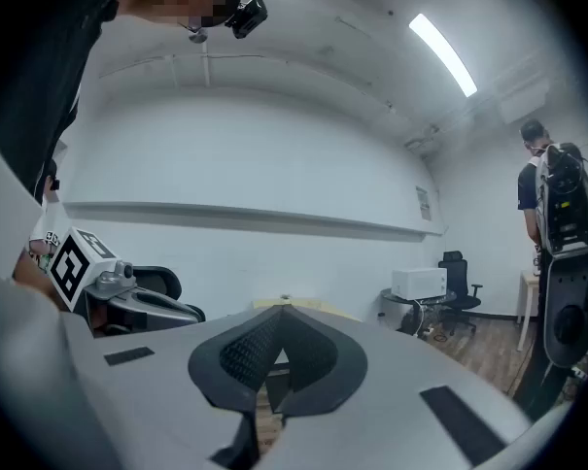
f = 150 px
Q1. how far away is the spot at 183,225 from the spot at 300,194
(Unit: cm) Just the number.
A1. 101.2

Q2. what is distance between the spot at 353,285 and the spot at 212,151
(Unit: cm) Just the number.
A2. 180.8

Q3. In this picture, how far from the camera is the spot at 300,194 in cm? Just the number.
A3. 120.3

